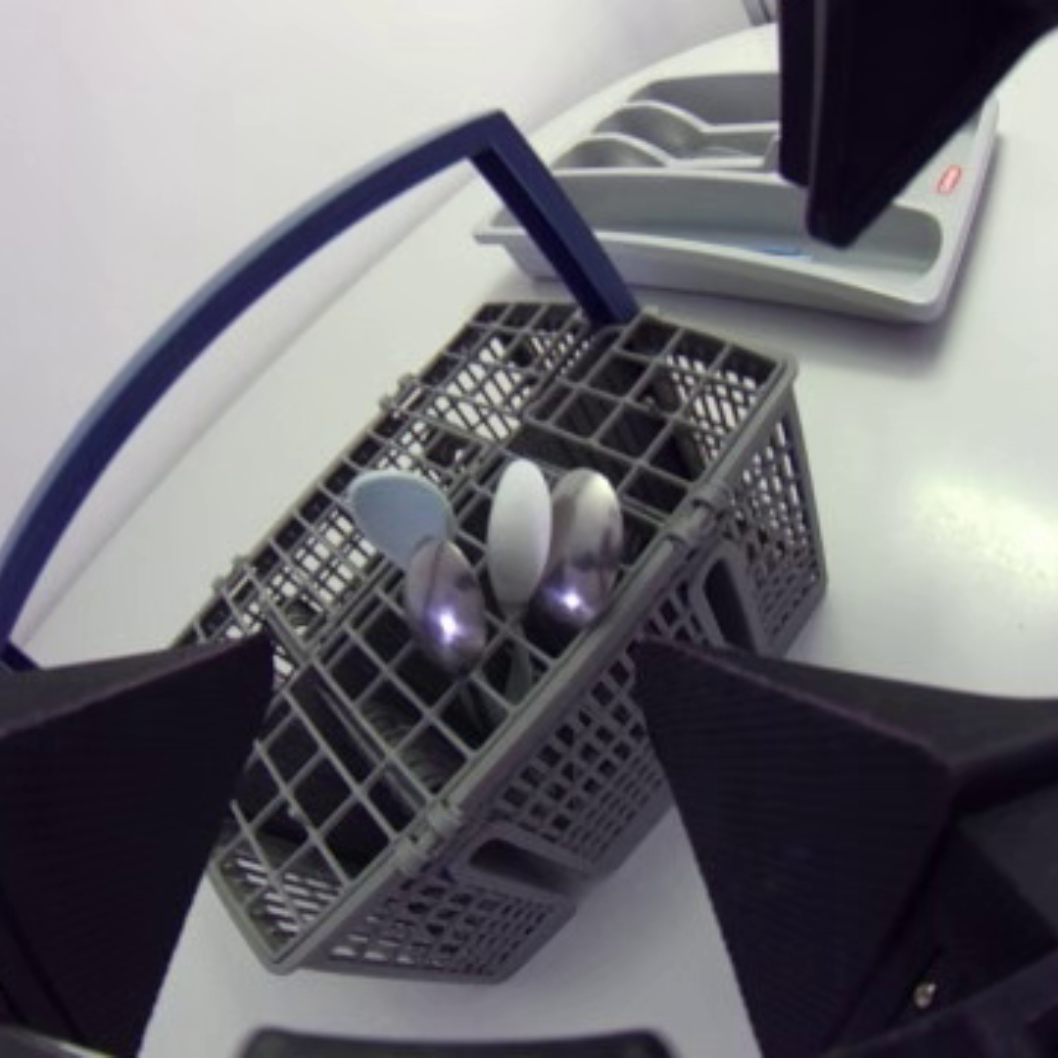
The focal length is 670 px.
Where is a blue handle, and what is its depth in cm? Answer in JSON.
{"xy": [486, 142], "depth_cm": 16.7}
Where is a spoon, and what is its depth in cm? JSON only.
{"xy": [518, 509], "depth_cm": 15.2}
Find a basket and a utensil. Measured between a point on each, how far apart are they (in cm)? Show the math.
Basket: pixel (445, 797), depth: about 14.2 cm
Utensil: pixel (589, 524), depth: about 14.9 cm
Difference in the image plane: about 7.2 cm
Depth difference = 14.9 - 14.2 = 0.7 cm
Straight-line distance = sqrt(difference in the image plane^2 + depth difference^2) = sqrt(7.2^2 + 0.7^2) = 7.2 cm
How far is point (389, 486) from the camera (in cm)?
15.3
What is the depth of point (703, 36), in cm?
93.3
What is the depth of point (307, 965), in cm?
13.2
